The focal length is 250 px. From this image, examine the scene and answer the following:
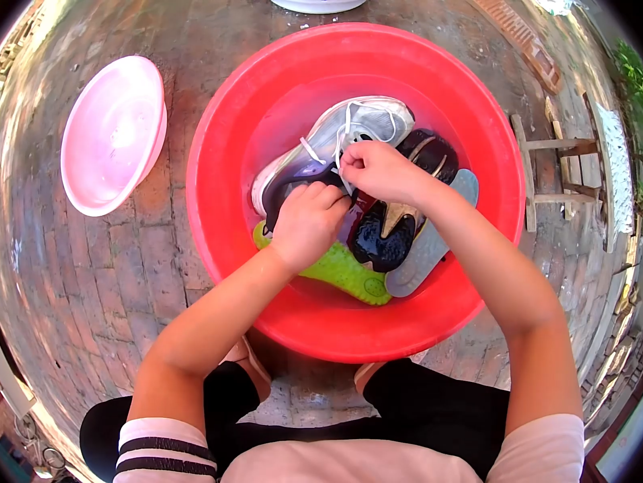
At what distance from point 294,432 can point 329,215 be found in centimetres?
47.2

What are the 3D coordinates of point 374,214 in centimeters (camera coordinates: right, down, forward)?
(8.4, -4.3, 38.0)

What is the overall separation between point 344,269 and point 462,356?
1.630ft

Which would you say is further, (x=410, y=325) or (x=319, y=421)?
(x=319, y=421)

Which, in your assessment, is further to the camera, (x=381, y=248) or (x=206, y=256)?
(x=381, y=248)

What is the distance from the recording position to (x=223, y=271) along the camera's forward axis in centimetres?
33.8

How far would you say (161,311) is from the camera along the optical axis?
1.734 ft

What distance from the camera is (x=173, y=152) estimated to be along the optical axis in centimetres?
45.7

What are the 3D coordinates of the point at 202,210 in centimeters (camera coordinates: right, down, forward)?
(-16.1, -4.3, 30.7)

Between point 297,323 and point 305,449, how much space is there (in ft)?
0.629

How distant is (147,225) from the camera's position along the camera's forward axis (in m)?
0.486

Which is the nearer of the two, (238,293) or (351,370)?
(238,293)

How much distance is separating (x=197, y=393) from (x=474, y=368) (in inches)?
30.20

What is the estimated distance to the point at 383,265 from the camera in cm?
39.0

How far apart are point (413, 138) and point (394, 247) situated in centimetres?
20.2

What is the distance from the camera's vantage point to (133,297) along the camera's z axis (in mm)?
514

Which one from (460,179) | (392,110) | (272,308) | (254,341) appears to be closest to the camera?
(392,110)

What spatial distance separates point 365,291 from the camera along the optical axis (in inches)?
17.08

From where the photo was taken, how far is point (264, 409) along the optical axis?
0.590 metres

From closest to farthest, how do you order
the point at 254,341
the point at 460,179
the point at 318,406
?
the point at 460,179 < the point at 254,341 < the point at 318,406

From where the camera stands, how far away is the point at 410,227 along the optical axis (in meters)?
0.384

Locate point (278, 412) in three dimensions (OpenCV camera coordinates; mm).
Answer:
(-124, 502, 593)

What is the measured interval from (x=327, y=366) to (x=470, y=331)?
0.413 metres
